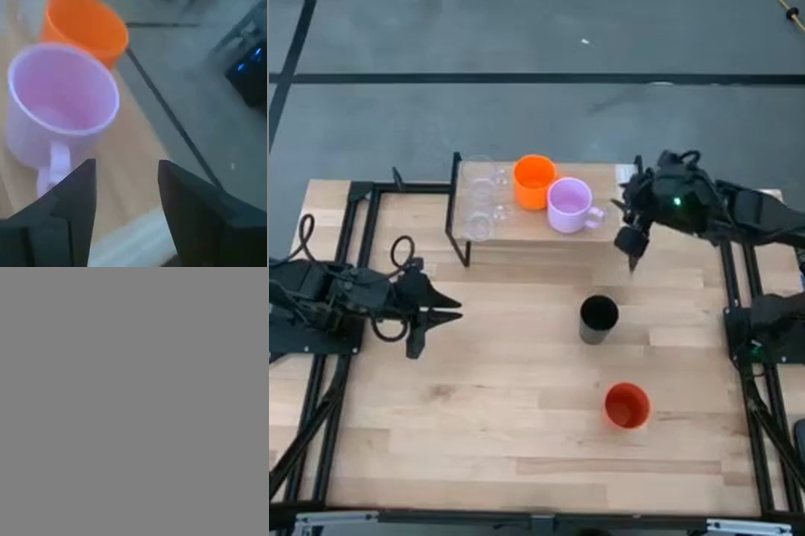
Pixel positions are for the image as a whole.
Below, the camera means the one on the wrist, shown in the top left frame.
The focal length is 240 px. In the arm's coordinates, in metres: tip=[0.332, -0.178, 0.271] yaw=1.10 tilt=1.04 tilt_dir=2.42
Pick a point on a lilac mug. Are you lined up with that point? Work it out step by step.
Lilac mug: pixel (58, 104)
Spot straight below the gripper: (29, 260)
Error right in the picture ≈ -0.020 m, ignoring height (the point only appears right of the landing spot because of the viewpoint)
Error up in the picture ≈ 0.113 m
Picture right, in the arm's axes = (cos(yaw), sin(yaw)) = (cos(1.10), sin(1.10)) = (0.454, 0.891)
Picture up, in the arm's axes = (-sin(yaw), cos(yaw)) = (-0.891, 0.454)
Move = error right × picture right + error up × picture up = -0.020 × (0.454, 0.891) + 0.113 × (-0.891, 0.454) = (-0.110, 0.033) m
Goal = tip + move = (0.332, -0.178) + (-0.110, 0.033) = (0.222, -0.145) m
Distance to move = √((-0.110)² + 0.033²) = 0.115 m
Lined up (within 0.02 m)? 0.115 ≥ 0.02, so no
